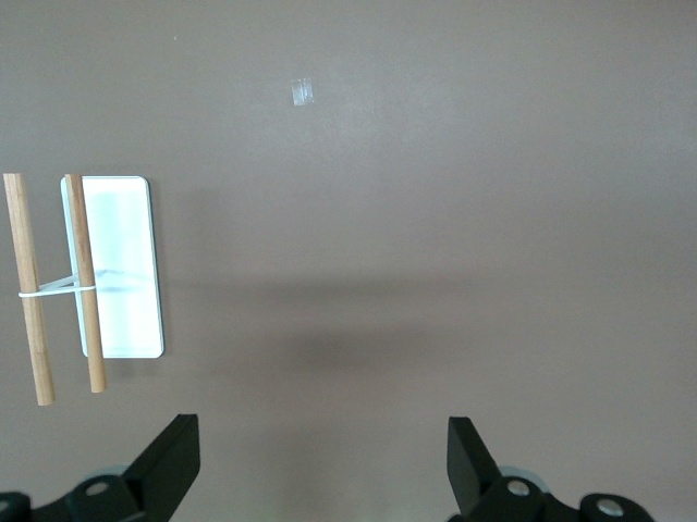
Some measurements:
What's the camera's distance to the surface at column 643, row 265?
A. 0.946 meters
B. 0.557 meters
B
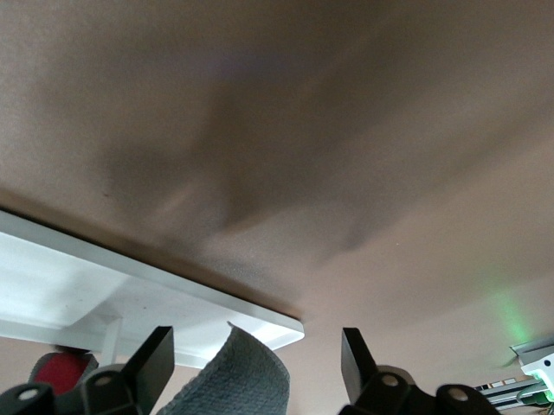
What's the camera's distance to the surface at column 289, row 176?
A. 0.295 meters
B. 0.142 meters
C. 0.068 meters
B
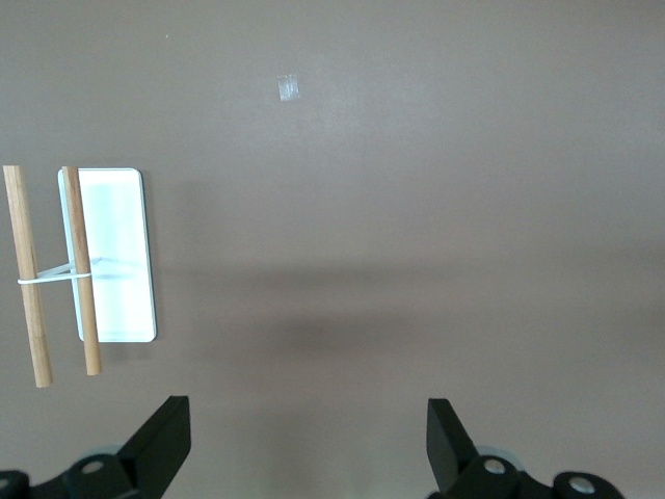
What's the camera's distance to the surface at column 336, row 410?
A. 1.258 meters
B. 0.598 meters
B
